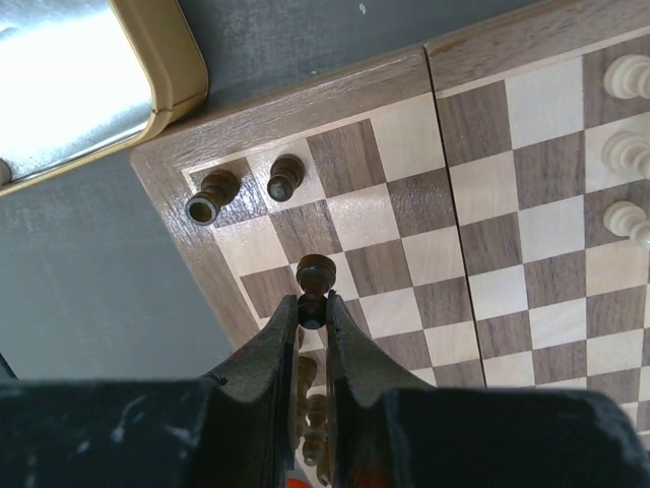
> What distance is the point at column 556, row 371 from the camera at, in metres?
0.237 meters
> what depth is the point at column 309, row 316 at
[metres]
0.141 meters
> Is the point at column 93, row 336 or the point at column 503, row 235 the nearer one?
the point at column 503, row 235
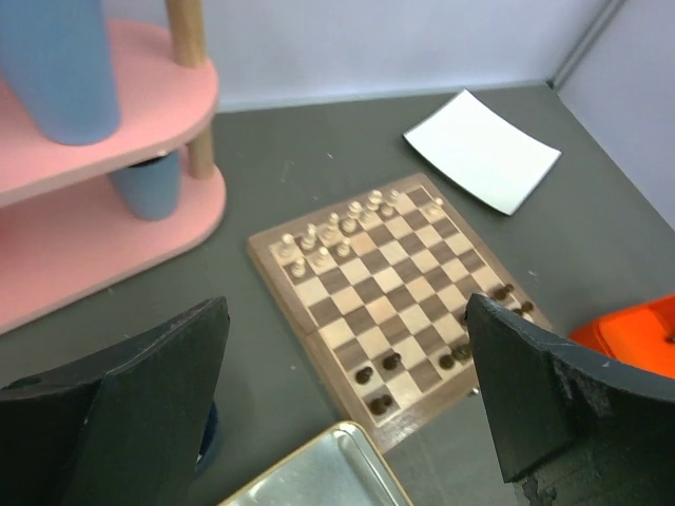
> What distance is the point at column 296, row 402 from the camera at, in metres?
0.440 meters
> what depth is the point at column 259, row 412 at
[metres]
0.427 meters
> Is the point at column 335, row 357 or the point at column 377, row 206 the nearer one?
the point at column 335, row 357
